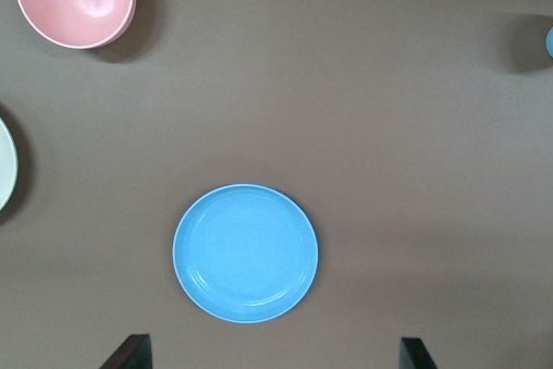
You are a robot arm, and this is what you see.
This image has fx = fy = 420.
Distance the end effector must still advance to draw level with the blue plate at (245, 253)?
(A) 8.2 in
(B) 34.9 in
(C) 72.0 in
(D) 16.9 in
(D)
left/right distance from the fingertips to the blue plate
(A) right 2.9 in
(B) left 2.9 in
(B)
